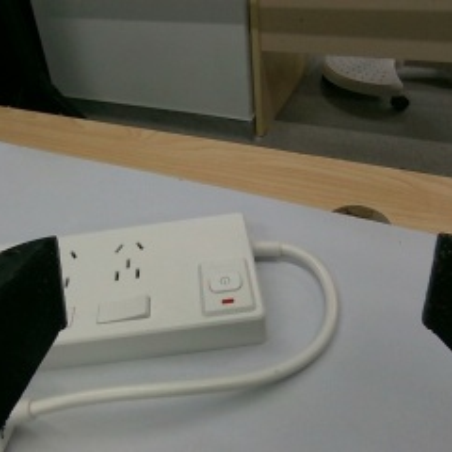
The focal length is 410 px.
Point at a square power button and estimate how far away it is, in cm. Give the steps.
Position in the image: (226, 296)
Edge pixels: (203, 289), (249, 284)
Span in the image = sqrt((249 - 203)^2 + (289 - 284)^2) = 46 px
Actual span ≈ 2.6 cm
Depth = focal length * actual span / span in the image = 410 * 2.6 / 46 = 23.2 cm
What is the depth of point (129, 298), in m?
0.23
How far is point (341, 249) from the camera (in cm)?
27.6
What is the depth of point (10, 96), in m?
1.36
